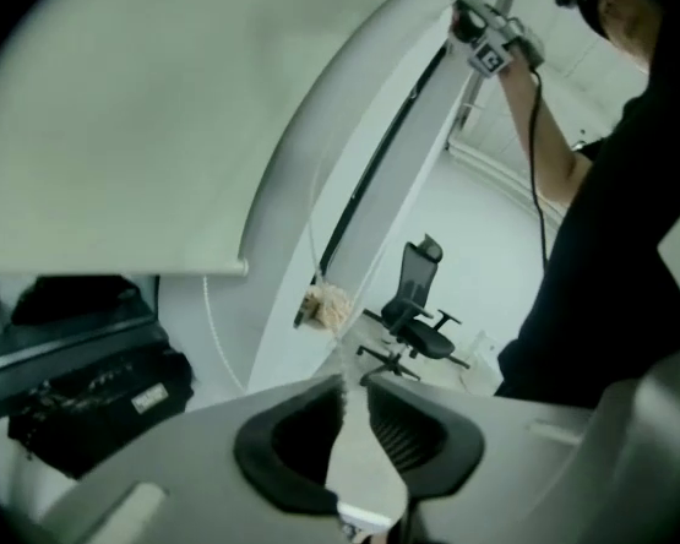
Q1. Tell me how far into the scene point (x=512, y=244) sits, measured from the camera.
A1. It's roughly 1.886 m from the lens.

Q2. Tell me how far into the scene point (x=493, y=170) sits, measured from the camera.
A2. It's roughly 1.668 m from the lens.

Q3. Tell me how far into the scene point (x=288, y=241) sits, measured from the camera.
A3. It's roughly 0.239 m from the lens.

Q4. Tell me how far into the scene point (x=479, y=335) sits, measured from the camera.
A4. It's roughly 2.023 m from the lens.

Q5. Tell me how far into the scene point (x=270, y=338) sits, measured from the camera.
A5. It's roughly 0.286 m from the lens.

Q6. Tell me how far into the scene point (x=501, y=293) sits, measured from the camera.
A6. It's roughly 1.964 m from the lens.

